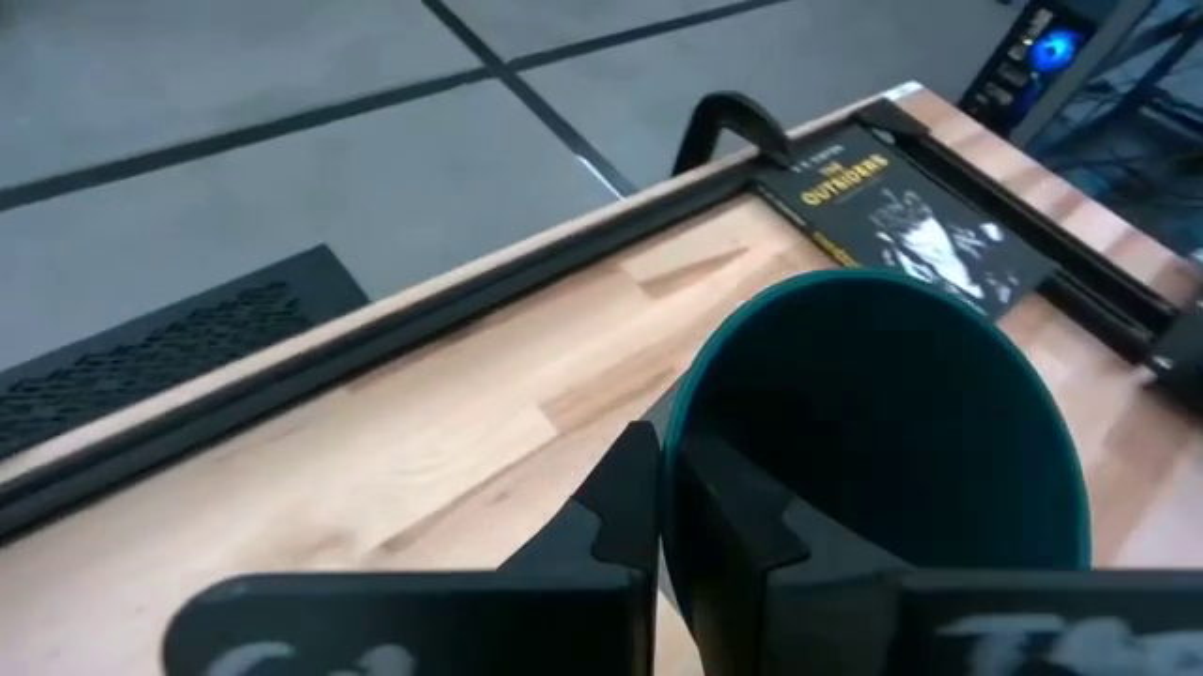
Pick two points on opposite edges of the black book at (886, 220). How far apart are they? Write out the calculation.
True size ≈ 21.0 cm
Opposite edges: (795, 156), (1008, 306)
Size in pixels = √((1008 - 795)² + (306 - 156)²) = 261 px
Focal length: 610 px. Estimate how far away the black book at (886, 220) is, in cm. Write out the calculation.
Depth = focal length × true size / size in pixels = 610 × 21.0 / 261 = 49.1 cm
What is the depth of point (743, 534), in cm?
6.6
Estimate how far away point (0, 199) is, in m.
1.39
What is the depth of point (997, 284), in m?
0.48
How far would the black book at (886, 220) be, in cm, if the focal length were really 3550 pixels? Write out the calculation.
Depth = focal length × true size / size in pixels = 3550 × 21.0 / 261 = 285.6 cm
